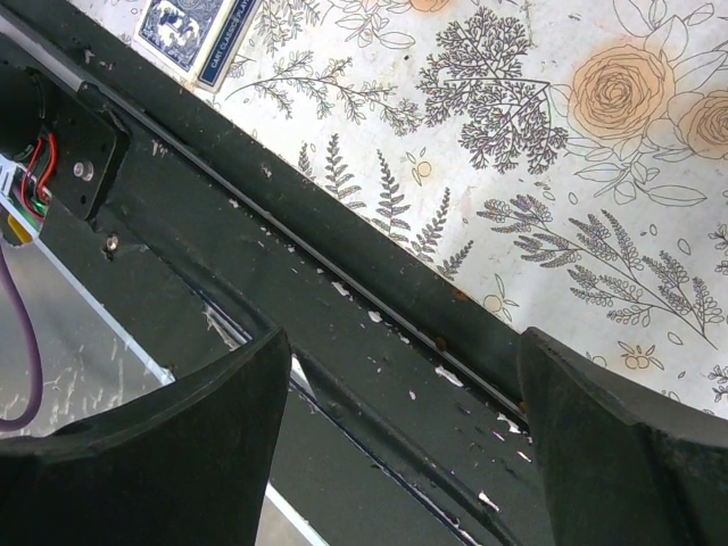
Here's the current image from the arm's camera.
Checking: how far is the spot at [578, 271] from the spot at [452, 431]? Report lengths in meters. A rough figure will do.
~0.10 meters
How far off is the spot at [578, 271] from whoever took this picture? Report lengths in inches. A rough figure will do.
~8 inches
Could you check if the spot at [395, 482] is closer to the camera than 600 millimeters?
yep
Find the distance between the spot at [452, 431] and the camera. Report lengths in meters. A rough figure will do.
~0.23 meters
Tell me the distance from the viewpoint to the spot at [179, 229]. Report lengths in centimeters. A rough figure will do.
~32 centimeters
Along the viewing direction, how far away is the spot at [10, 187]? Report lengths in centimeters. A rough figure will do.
~42 centimeters
